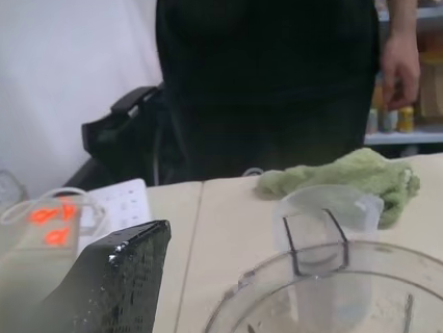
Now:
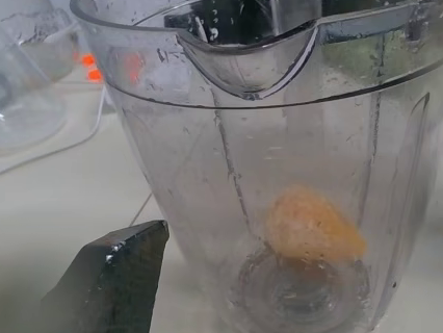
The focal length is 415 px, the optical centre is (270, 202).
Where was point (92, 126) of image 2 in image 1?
hidden
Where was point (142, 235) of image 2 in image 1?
on the gripper
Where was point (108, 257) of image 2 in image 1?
on the gripper
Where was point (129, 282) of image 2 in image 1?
on the gripper
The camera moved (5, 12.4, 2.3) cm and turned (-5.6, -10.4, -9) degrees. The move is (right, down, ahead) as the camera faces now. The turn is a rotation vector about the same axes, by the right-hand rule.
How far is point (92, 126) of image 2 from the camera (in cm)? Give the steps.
In image 1: hidden, so can't triangulate
Depth ≈ 44.0 cm
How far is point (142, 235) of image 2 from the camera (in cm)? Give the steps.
In image 1: it moves with the camera, so can't triangulate
Depth ≈ 8.3 cm
